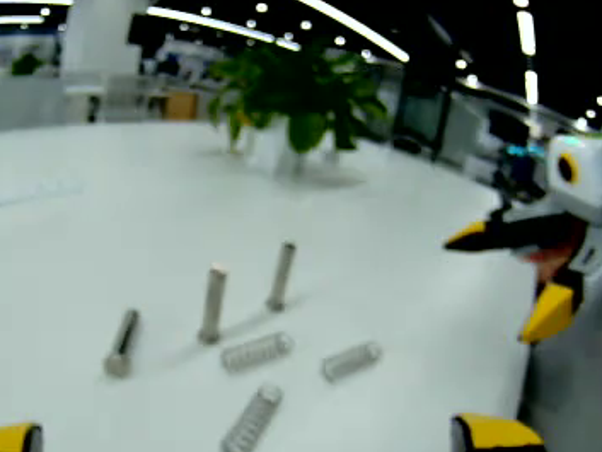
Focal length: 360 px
depth to the pins at (x=215, y=302): 23 centimeters
depth to point (x=178, y=11): 514 centimeters
depth to point (x=422, y=198): 88 centimeters
depth to point (x=173, y=17): 513 centimeters
depth to point (x=72, y=268): 27 centimeters
